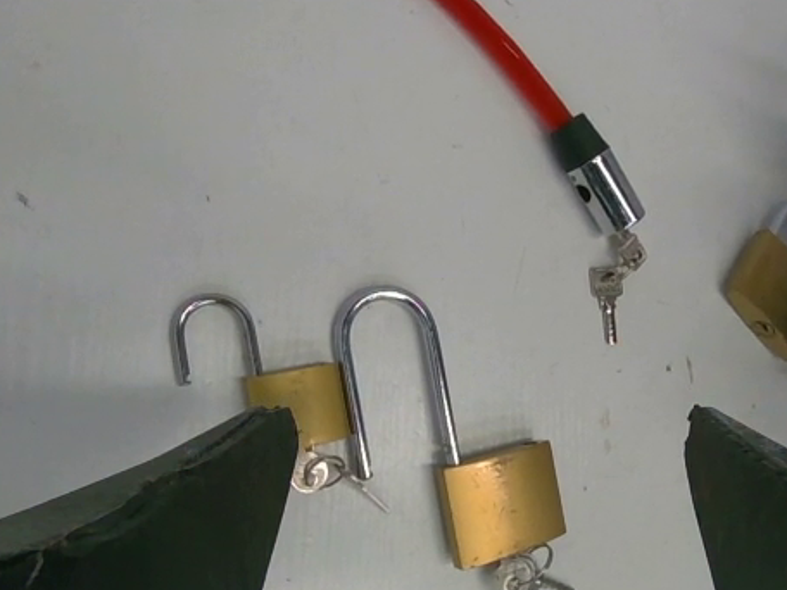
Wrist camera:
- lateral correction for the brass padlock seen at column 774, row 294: 169 millimeters right
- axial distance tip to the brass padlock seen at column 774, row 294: 199 millimeters
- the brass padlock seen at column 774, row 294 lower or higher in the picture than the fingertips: higher
